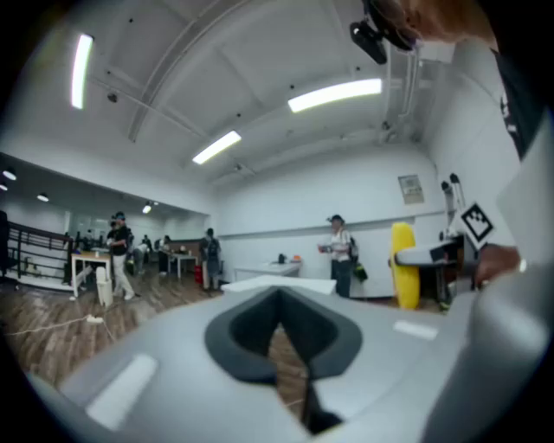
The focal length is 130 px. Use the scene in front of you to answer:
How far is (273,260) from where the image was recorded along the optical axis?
2.927 m

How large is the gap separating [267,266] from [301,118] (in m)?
2.812

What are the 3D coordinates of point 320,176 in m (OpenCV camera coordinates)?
(0.902, -0.943, 2.597)

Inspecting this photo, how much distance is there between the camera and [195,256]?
4.339m

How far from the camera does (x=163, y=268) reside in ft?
13.031

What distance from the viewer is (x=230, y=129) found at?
2.244m

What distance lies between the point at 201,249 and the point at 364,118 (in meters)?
4.620

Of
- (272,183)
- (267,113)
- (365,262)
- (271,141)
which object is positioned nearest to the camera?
(267,113)

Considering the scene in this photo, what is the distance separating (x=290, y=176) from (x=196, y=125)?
2.315 meters

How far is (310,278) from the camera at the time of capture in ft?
8.111

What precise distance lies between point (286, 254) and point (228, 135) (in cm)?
254.1

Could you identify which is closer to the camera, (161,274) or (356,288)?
(356,288)

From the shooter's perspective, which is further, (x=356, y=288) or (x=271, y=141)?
(x=271, y=141)

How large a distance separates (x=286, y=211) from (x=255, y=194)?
1.038 metres

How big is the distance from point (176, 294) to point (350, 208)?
4065 mm

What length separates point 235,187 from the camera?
12.304 feet

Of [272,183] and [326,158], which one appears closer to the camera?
[326,158]

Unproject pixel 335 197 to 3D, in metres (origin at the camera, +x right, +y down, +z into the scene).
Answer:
(1.122, -0.467, 2.403)

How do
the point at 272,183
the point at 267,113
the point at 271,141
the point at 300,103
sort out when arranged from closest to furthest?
the point at 300,103
the point at 267,113
the point at 271,141
the point at 272,183

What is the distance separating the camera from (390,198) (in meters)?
1.912

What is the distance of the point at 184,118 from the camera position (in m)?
1.796

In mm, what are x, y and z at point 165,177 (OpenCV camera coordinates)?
(-2833, -1109, 2610)

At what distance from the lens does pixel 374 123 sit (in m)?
1.763
